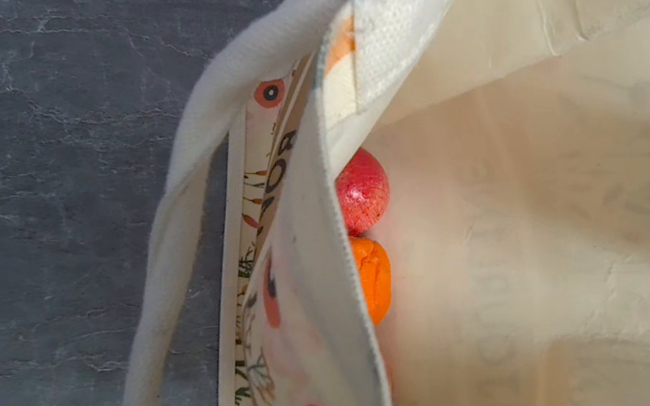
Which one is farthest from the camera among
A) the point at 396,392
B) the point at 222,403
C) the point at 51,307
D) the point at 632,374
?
the point at 396,392

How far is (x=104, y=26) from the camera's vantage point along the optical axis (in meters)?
0.361

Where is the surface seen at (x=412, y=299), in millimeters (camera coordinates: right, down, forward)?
(65, 64, 358)

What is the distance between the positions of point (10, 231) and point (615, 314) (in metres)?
0.356

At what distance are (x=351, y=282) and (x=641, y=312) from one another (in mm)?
250

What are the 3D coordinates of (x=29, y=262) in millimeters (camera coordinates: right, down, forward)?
(-170, 31, 311)

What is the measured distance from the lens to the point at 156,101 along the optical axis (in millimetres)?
363

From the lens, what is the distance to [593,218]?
278 millimetres

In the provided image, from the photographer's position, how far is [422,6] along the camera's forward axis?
11.1cm

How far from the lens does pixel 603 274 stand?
0.281m

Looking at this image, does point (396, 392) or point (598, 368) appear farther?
point (396, 392)

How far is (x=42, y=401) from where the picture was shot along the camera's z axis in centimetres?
29.8

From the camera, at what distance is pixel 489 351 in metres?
0.322

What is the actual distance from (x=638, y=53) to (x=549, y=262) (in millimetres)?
133

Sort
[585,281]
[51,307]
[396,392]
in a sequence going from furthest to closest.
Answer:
[396,392]
[51,307]
[585,281]

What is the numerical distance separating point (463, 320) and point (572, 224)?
0.311 feet

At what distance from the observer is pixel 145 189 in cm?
34.5

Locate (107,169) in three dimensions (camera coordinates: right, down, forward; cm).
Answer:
(-13.9, -2.2, 34.0)

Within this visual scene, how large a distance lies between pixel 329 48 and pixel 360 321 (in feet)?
0.171

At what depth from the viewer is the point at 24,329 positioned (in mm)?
303

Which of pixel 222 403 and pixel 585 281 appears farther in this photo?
pixel 222 403

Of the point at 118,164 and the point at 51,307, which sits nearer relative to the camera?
the point at 51,307

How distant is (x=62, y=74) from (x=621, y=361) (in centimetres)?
38.5
